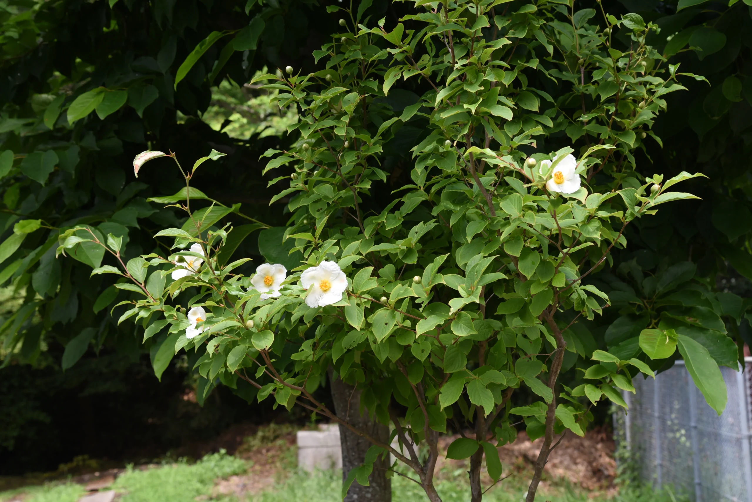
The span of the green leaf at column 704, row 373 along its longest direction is 0.16 m.
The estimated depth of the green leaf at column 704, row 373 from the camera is 1.50 m.
